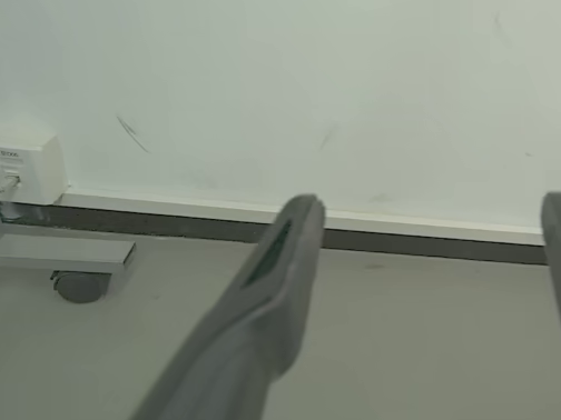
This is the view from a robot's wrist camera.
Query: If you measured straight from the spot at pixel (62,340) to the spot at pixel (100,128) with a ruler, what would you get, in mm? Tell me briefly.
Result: The distance separating the spot at pixel (62,340) and the spot at pixel (100,128) is roughly 272mm.
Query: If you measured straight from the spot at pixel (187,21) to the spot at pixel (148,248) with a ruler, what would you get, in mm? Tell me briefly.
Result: The distance separating the spot at pixel (187,21) and the spot at pixel (148,248) is roughly 342mm.
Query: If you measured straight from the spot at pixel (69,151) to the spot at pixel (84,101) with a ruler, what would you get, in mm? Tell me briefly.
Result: The distance separating the spot at pixel (69,151) and the spot at pixel (84,101) is roughly 86mm.
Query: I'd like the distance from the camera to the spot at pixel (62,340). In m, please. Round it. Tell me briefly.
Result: The depth of the spot at pixel (62,340) is 0.74m.
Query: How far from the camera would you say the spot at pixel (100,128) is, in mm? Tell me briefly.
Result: In camera coordinates, the spot at pixel (100,128) has a depth of 793mm.
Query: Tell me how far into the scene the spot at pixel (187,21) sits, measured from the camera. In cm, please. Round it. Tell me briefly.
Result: Relative to the camera, the spot at pixel (187,21) sits at a depth of 68cm.
